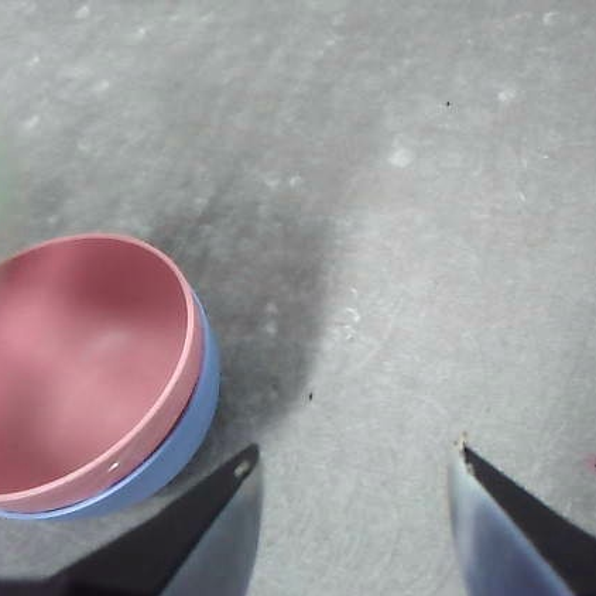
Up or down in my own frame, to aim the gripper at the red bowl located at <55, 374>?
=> down
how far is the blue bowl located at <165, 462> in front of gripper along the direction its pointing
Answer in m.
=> 0.135
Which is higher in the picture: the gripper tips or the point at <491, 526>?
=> the gripper tips
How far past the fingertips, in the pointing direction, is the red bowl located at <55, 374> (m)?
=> 0.227
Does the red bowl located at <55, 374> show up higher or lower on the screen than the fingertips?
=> higher
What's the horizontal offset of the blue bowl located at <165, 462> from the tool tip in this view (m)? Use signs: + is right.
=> -0.087
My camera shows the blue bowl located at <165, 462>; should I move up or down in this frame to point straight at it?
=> down
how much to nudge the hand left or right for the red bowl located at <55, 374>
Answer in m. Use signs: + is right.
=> -0.177
